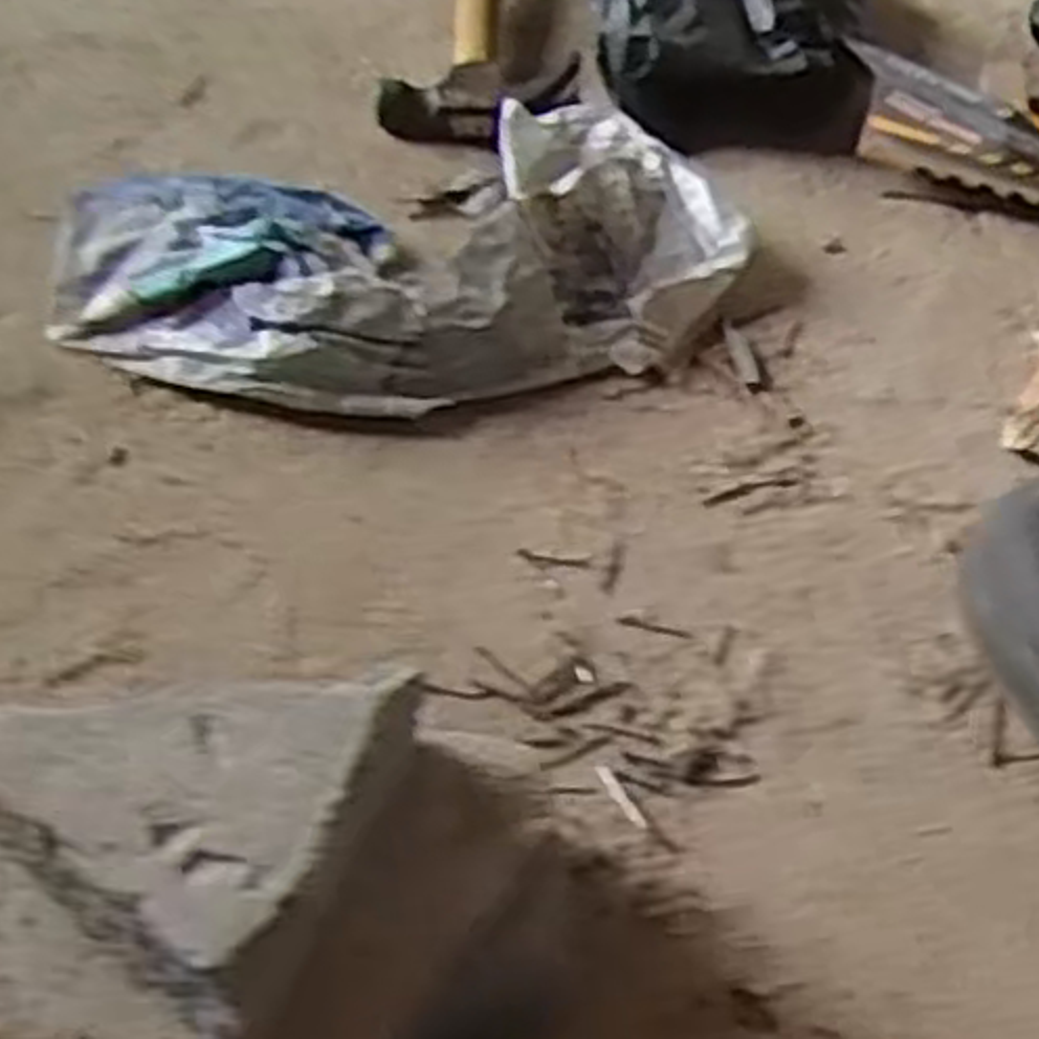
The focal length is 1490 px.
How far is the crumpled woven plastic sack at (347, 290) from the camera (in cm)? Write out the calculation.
Edge pixels: (47, 339), (727, 202)
Real size ≈ 37.6 cm
Size in the image = √((727 - 47)² + (339 - 202)²) = 694 px
Depth = focal length · real size / size in the image = 1490 · 37.6 / 694 = 80.7 cm
